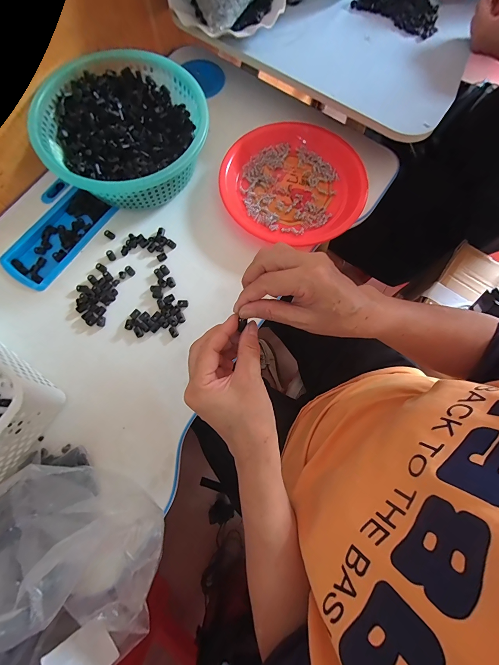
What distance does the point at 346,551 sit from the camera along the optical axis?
0.731 feet

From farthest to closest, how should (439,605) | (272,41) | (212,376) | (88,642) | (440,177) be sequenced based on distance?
(440,177), (272,41), (88,642), (212,376), (439,605)

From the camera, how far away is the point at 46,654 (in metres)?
0.308

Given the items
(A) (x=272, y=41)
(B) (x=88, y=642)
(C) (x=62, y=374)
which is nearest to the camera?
(B) (x=88, y=642)

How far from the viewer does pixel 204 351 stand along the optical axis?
261mm

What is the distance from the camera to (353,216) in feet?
1.499

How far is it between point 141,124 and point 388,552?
24.54 inches

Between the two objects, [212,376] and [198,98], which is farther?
[198,98]

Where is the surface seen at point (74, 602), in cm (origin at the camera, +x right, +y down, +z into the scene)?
(-20.0, 30.8, 33.6)

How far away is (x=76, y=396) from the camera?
40.9 cm

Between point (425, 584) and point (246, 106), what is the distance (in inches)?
27.35

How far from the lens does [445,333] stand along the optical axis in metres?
0.320

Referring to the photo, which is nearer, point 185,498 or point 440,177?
point 440,177

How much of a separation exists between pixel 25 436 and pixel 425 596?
0.421m

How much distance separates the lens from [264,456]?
25.5 cm

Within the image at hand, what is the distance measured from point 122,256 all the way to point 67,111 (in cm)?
23.6

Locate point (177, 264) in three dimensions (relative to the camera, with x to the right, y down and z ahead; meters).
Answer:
(-0.111, -0.105, 0.457)

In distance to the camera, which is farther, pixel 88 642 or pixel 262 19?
pixel 262 19

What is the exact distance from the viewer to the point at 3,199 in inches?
19.11

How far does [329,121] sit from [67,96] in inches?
17.10

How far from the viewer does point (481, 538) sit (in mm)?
164

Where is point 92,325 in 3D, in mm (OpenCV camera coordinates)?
(-230, -10, 432)

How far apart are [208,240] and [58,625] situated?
1.698ft
